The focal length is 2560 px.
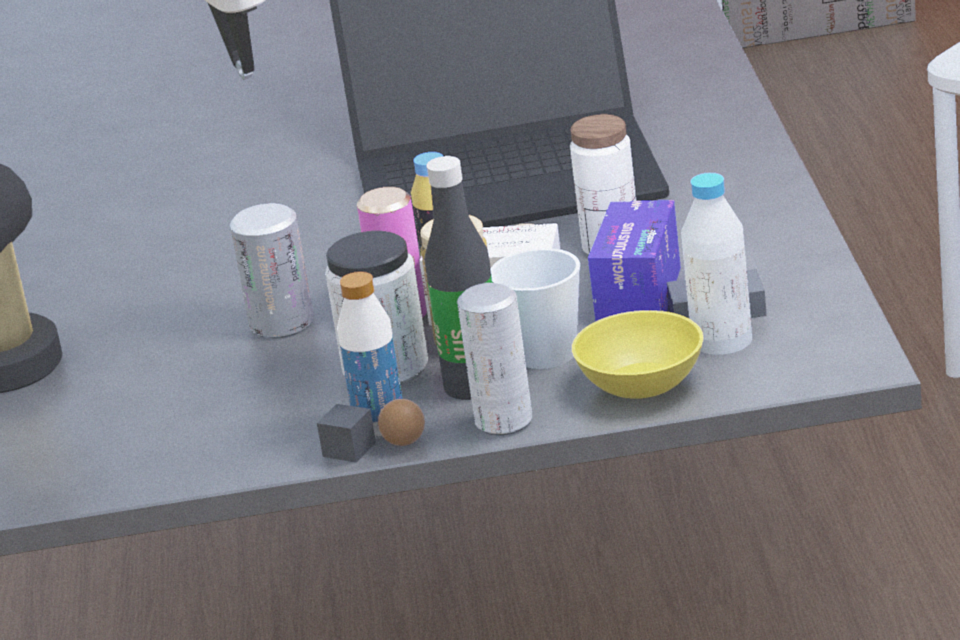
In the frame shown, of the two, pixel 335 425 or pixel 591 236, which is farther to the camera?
pixel 591 236

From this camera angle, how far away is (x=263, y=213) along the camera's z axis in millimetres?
2541

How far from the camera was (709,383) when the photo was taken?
7.799 ft

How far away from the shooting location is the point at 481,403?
232.7 cm

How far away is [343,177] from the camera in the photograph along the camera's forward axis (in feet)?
9.495

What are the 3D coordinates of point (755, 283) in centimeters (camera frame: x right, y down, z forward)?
(26.7, -3.5, 247.9)

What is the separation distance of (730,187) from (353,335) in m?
0.592

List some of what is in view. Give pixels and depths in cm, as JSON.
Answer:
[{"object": "ball", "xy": [401, 422], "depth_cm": 232.0}, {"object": "cup", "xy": [543, 302], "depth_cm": 239.7}]

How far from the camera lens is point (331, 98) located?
10.189 ft

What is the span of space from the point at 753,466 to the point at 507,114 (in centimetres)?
73.3

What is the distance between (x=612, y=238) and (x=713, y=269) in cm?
14.9

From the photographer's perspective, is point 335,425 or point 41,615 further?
point 41,615

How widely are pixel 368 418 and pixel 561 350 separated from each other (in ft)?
0.696

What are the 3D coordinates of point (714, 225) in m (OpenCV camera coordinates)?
(0.217, -0.087, 2.368)

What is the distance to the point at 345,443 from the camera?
2.325 m

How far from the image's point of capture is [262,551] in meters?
3.370

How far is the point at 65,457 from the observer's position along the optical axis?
7.893ft

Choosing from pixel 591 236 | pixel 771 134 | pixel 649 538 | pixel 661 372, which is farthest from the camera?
pixel 649 538
